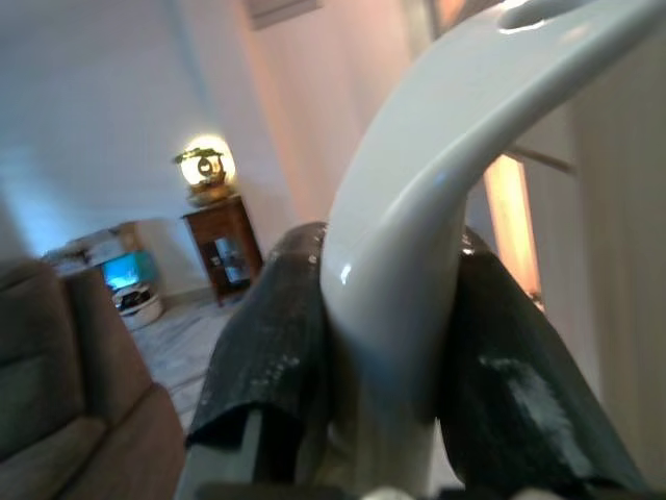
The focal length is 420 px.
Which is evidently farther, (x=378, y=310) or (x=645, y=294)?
(x=645, y=294)

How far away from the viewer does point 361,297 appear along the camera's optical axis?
59 mm

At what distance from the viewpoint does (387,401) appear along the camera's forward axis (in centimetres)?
6.5

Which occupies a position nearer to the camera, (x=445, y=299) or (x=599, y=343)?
(x=445, y=299)

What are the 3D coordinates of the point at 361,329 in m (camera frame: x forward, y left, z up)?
(0.060, -0.004, -0.012)

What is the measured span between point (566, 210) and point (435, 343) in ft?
3.080

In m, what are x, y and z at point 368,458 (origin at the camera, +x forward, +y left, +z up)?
(0.072, -0.006, -0.036)

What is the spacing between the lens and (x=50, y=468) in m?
0.803

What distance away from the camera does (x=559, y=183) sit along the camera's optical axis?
34.41 inches

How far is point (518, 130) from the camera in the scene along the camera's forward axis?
0.077m

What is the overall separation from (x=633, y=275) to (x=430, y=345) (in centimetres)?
95.1

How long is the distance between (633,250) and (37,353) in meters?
1.209

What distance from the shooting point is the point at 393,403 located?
66mm

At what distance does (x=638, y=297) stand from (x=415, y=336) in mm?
973

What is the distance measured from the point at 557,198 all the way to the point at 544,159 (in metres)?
0.089

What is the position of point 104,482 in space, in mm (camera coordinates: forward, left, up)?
(900, 486, -509)

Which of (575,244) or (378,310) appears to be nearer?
(378,310)

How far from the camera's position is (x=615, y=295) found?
0.832 meters

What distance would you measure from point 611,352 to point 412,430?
993mm

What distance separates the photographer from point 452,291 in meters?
0.060

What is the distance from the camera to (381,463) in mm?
72
